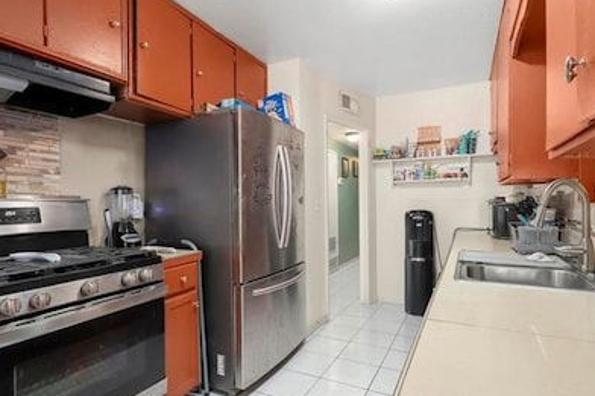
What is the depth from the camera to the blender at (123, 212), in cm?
205.7
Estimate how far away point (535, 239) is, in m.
1.805
